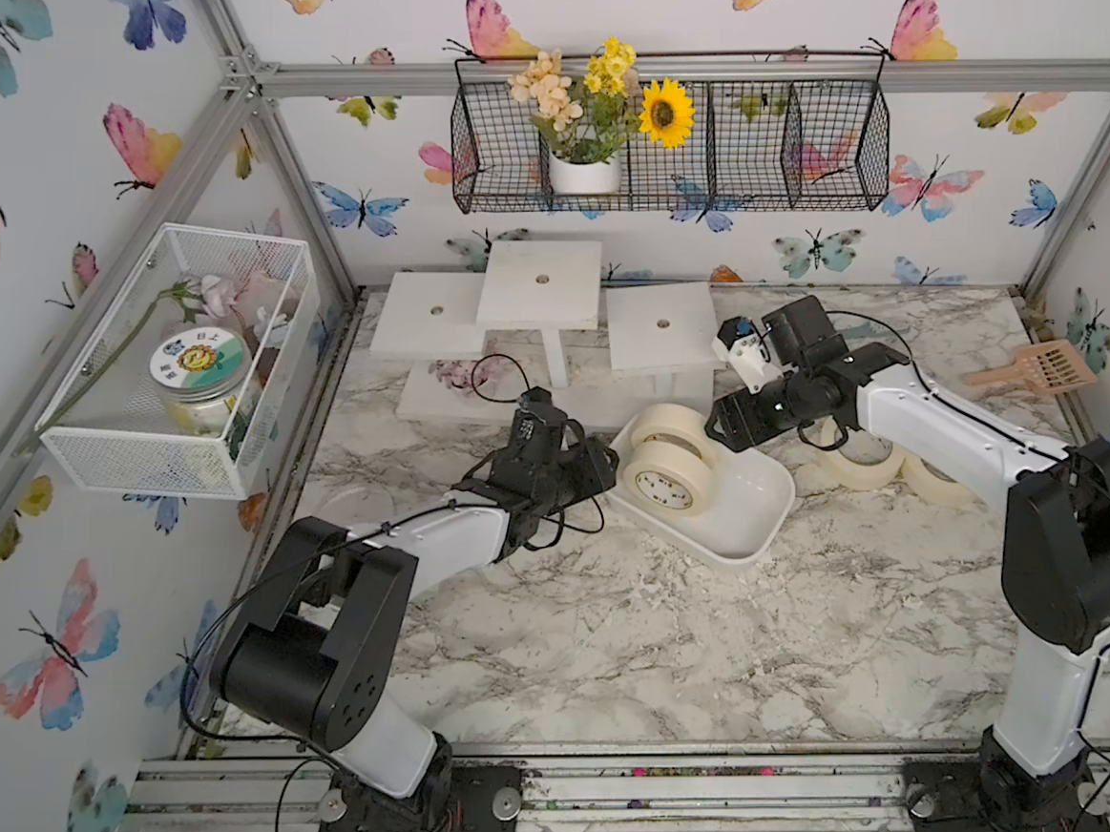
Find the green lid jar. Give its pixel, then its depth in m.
(198, 372), 0.655 m
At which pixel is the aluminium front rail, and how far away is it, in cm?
(177, 803), 76.6 cm
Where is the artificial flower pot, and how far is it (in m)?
(585, 139), 0.947 m
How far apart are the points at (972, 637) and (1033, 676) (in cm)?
29.3
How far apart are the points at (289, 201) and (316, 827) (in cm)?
81.8
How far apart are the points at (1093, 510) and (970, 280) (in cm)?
79.2
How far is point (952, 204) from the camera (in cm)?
114.8
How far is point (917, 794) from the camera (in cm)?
75.8
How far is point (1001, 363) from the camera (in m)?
1.135
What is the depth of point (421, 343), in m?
0.956
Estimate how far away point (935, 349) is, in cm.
115.9
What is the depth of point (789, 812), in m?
0.753
